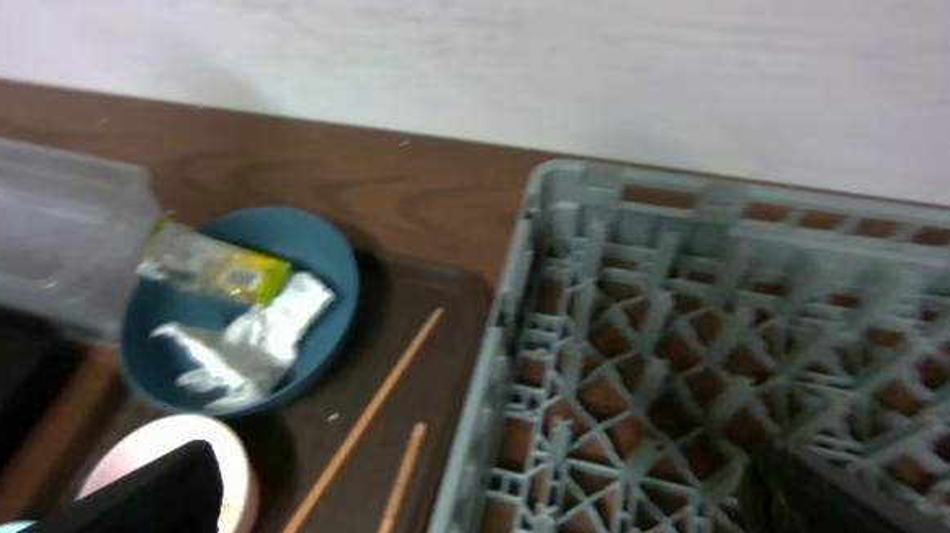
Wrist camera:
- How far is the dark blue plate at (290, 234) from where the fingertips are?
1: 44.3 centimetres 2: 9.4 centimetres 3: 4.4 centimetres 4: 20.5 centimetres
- 1
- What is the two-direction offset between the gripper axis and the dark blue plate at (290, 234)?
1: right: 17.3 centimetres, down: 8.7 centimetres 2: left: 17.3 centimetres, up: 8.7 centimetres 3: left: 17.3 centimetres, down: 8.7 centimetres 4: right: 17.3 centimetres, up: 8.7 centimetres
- 3
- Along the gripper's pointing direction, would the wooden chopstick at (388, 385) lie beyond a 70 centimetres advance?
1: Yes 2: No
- 2
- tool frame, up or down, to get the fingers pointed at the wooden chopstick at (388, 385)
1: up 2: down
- 2
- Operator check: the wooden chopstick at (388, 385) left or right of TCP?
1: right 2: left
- 2
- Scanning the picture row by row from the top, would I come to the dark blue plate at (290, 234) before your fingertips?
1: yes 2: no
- 1
